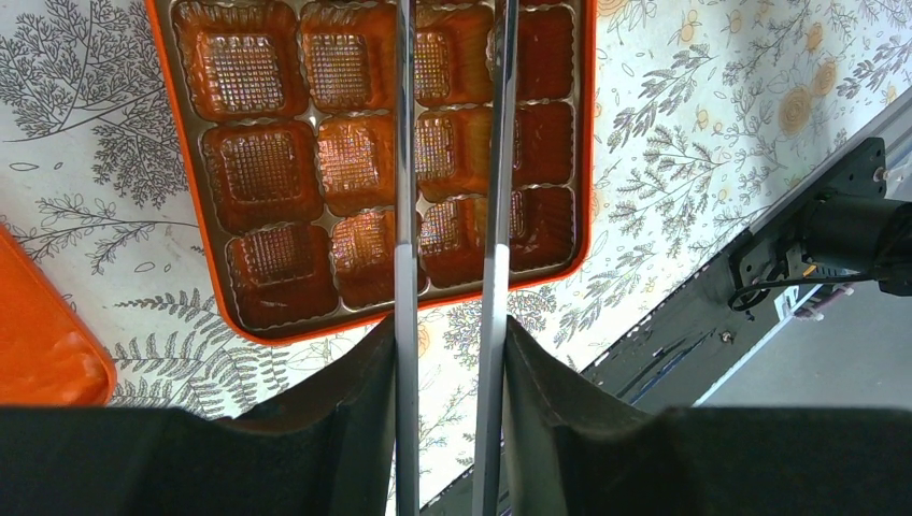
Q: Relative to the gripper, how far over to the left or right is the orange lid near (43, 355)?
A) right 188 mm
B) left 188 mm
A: B
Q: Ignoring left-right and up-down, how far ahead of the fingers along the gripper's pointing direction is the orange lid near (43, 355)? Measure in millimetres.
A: 21 mm
